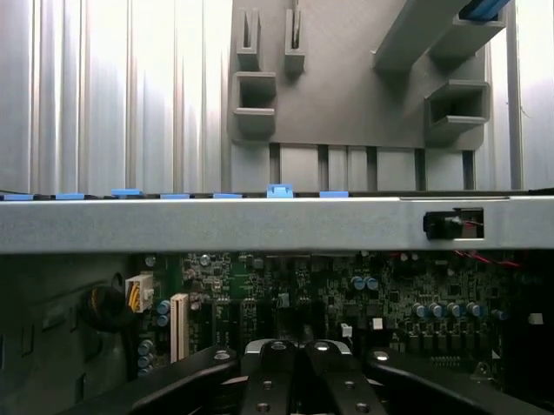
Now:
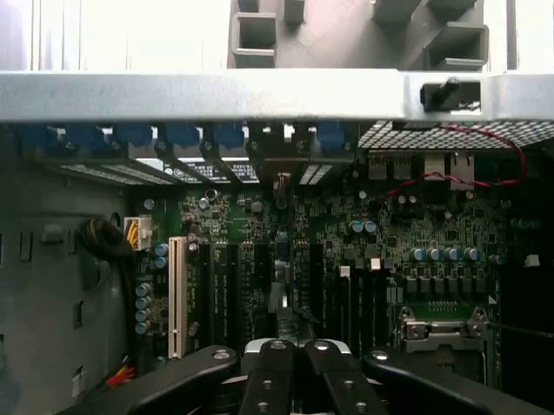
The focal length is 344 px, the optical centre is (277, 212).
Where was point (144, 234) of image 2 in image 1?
[146, 295]
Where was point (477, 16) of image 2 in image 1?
[479, 67]
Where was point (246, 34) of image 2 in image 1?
[246, 89]
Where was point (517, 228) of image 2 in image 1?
[520, 283]
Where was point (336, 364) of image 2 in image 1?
on the gripper
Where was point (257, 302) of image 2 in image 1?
hidden
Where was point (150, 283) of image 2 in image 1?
[152, 339]
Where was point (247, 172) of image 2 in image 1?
hidden
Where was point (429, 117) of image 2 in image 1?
[432, 245]
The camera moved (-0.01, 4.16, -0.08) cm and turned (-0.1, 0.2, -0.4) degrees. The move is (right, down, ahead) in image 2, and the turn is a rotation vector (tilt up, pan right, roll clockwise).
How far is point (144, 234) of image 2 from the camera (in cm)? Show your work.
In image 1: (146, 295)
Lens distortion: small
Without the rotation = (146, 295) rotated by (0.1, -0.2, 0.4) degrees = (144, 294)
Shift in y = 294 − 234 = 60 px
Pixels from centre = 294 − 212 = 82 px
Depth = (focal length × move down − pixels from centre × move ahead) / shift = (344 × 4.16 − 82 × (-0.08)) / 60 = (1431.04 − (-6.56)) / 60 = 1437.6 / 60 = 24.0 cm
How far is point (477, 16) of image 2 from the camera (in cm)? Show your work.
In image 1: (479, 67)
Lens distortion: small
Without the rotation = (479, 67) rotated by (0.1, -0.2, 0.4) degrees = (479, 68)
Shift in y = 68 − 16 = 52 px
Pixels from centre = 68 − 212 = -144 px
Depth = (focal length × move down − pixels from centre × move ahead) / shift = (344 × 4.16 − (-144) × (-0.08)) / 52 = (1431.04 − 11.52) / 52 = 1419.52 / 52 = 27.3 cm
